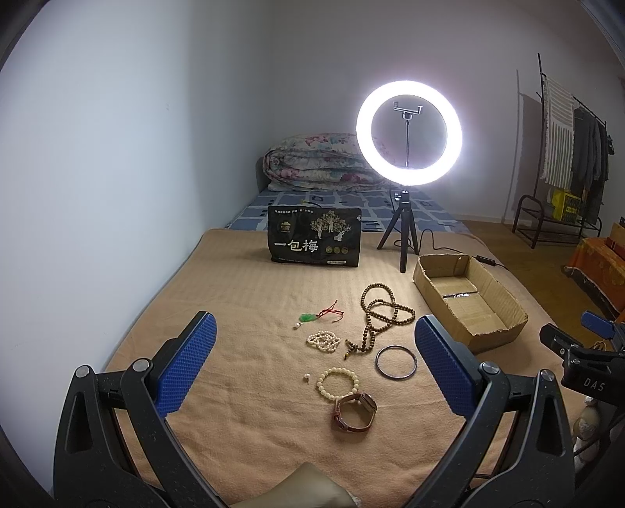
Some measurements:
camera-to-small black tripod at (405, 213) distance = 58.2 cm
the tan blanket at (242, 313) observed depth = 45.0 cm
distance camera to the brown leather strap at (354, 412) = 27.0 cm
lens-to-black printed snack bag at (313, 242) distance = 60.2 cm
the spot at (145, 367) distance to camera = 6.2 cm
depth of the spot at (322, 201) = 115.1 cm
